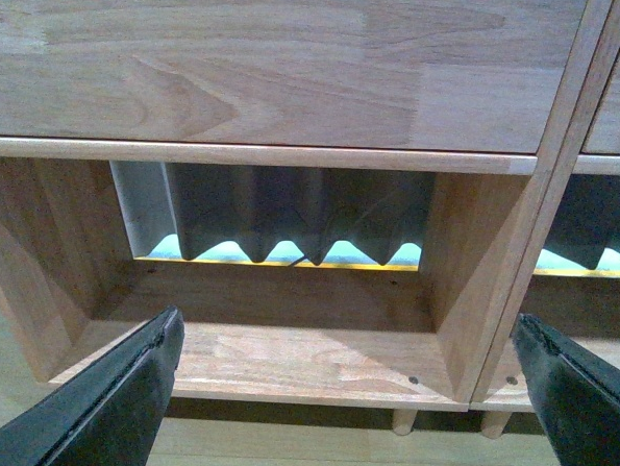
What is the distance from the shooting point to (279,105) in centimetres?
35.2

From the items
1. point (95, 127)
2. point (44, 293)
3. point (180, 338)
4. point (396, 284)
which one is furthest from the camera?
point (396, 284)

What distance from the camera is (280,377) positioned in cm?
60.3

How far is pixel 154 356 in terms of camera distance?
0.09 m

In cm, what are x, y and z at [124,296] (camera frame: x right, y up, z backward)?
(-33.0, -11.3, -73.7)

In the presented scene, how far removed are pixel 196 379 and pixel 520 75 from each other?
0.54 meters

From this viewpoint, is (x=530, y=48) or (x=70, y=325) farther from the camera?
(x=70, y=325)

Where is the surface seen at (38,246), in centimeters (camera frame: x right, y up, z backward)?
(-34.6, -1.7, -52.5)

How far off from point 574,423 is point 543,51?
33.2 cm

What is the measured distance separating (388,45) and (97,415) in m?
0.33

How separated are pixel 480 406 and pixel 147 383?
57.6cm

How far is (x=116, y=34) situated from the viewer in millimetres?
332

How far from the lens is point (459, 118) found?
1.153 feet

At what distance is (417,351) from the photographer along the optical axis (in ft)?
2.10

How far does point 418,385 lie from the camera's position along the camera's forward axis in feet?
1.95

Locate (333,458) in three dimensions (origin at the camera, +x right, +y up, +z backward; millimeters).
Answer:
(37, -349, -636)

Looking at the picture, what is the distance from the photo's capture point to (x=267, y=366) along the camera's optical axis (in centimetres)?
61.9

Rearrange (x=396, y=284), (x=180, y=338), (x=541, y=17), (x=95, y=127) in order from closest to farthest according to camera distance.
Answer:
(x=180, y=338) → (x=541, y=17) → (x=95, y=127) → (x=396, y=284)

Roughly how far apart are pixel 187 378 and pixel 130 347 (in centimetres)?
56.8

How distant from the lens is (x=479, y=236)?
47.5cm

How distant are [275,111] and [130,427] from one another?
31.0 centimetres

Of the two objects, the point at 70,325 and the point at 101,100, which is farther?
the point at 70,325

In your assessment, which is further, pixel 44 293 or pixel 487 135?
pixel 44 293
